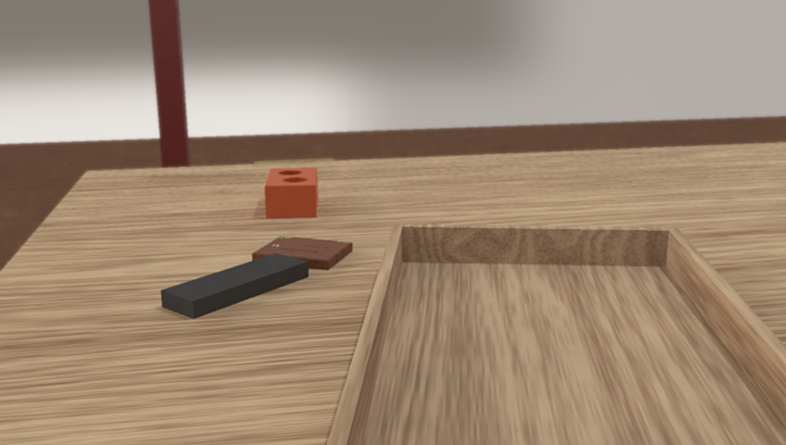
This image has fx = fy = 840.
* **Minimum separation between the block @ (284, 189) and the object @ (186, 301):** 12 centimeters
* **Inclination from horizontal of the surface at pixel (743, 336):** 90 deg
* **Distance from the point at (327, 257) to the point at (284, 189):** 12 centimeters
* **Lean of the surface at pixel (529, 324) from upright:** 90 deg
